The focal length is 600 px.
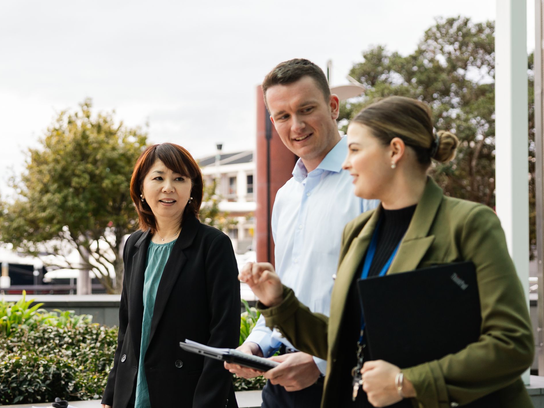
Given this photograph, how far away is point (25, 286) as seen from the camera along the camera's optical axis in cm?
2581

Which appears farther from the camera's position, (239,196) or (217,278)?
(239,196)

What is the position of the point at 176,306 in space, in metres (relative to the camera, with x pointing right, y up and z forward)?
(-0.41, -0.44, 2.61)

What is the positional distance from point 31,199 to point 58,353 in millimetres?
9630

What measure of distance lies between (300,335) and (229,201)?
4450 cm

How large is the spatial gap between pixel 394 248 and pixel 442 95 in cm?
2305

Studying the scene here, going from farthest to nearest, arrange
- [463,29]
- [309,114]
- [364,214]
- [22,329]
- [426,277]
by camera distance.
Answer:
[463,29] > [22,329] > [309,114] > [364,214] > [426,277]

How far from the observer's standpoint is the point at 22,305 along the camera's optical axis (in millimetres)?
6951

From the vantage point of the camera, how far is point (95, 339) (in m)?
6.05

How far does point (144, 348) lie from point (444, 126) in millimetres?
20986

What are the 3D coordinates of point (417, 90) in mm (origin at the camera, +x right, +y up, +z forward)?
(5434, 4226, 22502)

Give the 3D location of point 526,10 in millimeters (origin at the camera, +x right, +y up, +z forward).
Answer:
(1850, 1407, 4392)

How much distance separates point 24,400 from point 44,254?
1112cm

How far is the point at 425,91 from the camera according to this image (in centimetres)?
2340

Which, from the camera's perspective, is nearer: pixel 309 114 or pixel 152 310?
pixel 309 114

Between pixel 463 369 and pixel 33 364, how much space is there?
4254mm

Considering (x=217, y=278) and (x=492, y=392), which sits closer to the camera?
(x=492, y=392)

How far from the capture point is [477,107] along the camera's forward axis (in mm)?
21362

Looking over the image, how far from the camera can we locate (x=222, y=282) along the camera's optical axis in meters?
2.63

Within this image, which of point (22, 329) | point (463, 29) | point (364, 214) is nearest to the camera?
point (364, 214)

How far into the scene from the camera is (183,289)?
2.63 m

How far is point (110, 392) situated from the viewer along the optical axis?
2765 mm

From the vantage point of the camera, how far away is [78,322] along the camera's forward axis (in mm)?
6653
